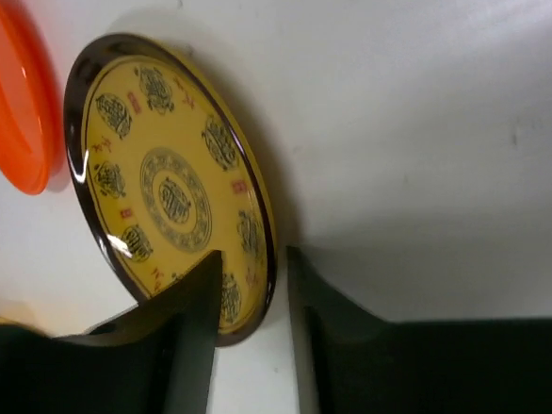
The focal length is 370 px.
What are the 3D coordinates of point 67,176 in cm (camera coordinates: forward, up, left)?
(26.4, 2.2, 15.1)

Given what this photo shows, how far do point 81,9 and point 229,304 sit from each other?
0.534 feet

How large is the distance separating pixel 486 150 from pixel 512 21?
30mm

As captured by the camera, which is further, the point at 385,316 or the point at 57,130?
the point at 57,130

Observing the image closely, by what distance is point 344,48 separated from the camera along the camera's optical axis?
109mm

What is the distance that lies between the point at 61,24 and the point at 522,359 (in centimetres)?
24.2

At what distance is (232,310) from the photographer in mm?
177

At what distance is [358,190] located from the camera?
0.123 metres

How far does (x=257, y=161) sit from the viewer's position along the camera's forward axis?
0.144m

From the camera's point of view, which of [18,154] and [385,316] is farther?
[18,154]

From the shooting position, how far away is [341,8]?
10.5cm

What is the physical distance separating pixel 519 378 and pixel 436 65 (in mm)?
85

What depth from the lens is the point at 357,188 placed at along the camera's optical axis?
122 millimetres

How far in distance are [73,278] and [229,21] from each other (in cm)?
30.3

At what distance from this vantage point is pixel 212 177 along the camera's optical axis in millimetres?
157

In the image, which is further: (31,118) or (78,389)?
(31,118)

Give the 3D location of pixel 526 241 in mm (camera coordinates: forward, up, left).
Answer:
(97, -9, -65)

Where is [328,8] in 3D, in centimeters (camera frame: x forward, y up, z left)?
(10.7, 5.7, -1.5)

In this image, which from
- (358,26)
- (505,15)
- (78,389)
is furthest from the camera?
(358,26)

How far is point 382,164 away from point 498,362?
0.088 metres

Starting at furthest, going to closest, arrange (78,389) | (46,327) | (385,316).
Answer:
1. (46,327)
2. (385,316)
3. (78,389)

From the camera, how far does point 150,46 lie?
5.59 inches

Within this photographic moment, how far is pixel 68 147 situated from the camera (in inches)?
8.25
